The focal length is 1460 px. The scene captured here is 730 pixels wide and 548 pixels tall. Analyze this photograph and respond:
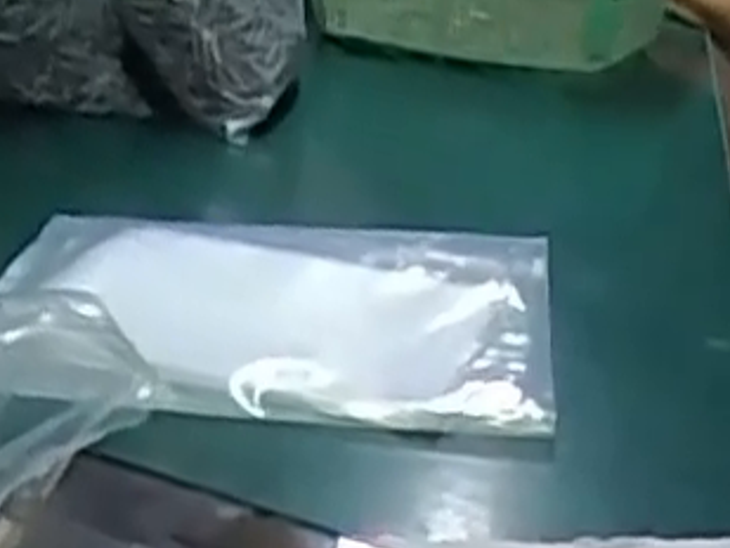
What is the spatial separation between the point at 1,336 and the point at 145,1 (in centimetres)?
46.7

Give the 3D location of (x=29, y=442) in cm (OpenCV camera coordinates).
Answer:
(-11.0, 5.5, 49.7)

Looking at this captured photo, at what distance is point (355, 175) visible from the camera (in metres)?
1.170

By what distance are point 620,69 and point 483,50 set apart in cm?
10.9

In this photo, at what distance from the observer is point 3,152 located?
3.107 feet

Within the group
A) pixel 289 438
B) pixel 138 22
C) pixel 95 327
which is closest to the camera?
pixel 95 327

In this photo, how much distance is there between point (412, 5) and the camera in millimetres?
1082

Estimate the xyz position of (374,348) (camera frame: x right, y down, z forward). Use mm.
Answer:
(4, 33, 657)

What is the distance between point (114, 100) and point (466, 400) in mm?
433

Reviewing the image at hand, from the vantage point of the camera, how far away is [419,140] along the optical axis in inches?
44.58

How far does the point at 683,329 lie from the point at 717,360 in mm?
22

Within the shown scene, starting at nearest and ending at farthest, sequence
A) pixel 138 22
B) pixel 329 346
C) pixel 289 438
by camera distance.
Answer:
1. pixel 289 438
2. pixel 329 346
3. pixel 138 22

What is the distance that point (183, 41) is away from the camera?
915 mm

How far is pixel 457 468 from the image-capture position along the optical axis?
581 mm

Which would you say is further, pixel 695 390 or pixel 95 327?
pixel 695 390

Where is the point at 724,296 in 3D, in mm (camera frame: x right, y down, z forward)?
(174, 11, 696)

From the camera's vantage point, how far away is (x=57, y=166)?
0.948m

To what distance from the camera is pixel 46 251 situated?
2.437ft

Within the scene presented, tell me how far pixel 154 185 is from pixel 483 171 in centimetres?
31.5

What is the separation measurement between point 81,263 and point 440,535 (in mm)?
257

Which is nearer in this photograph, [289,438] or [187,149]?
[289,438]

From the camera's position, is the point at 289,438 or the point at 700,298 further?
the point at 700,298

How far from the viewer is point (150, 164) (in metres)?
0.936
